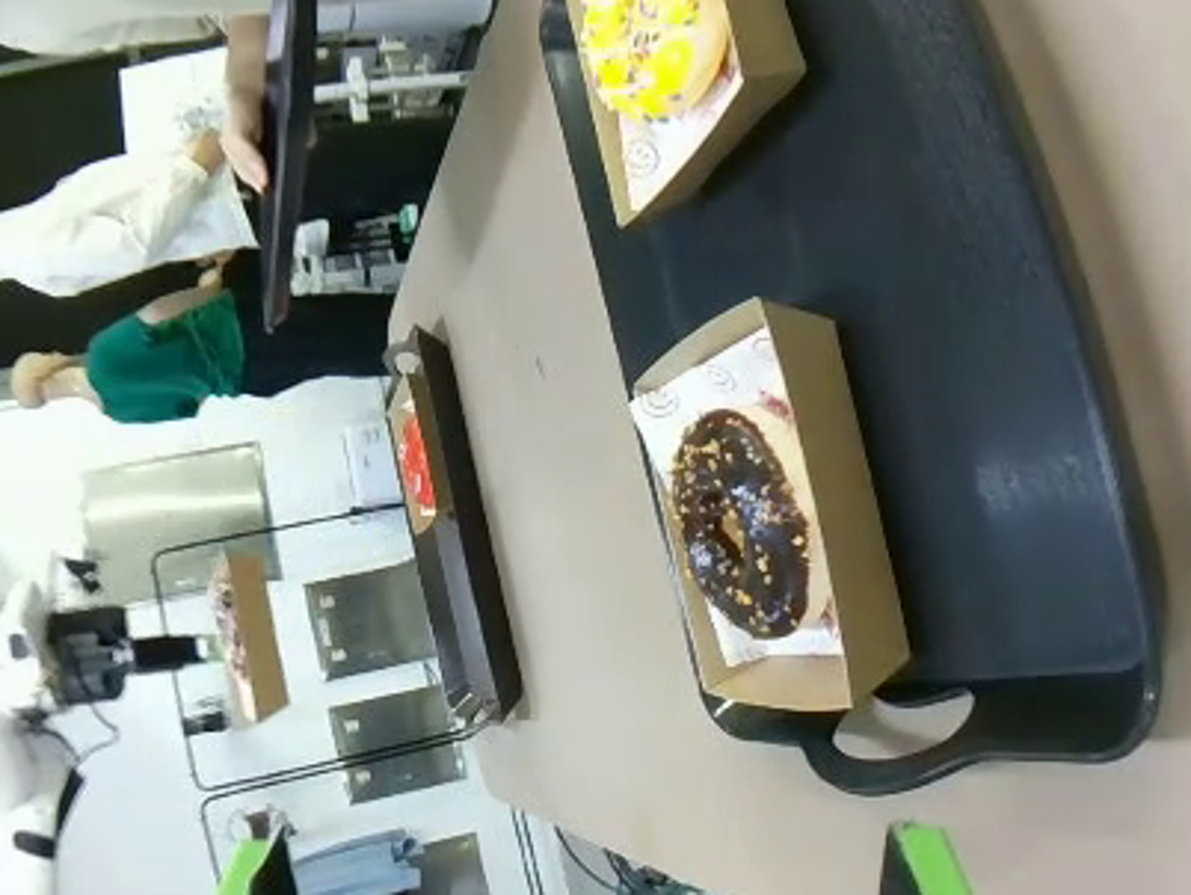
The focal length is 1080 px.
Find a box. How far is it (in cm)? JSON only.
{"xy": [795, 683], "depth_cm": 40.4}
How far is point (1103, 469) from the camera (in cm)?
26.4
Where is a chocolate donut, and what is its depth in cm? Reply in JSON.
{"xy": [730, 490], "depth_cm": 41.2}
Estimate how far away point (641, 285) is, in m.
0.509
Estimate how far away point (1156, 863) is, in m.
0.271
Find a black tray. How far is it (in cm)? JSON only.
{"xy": [881, 200], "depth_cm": 33.4}
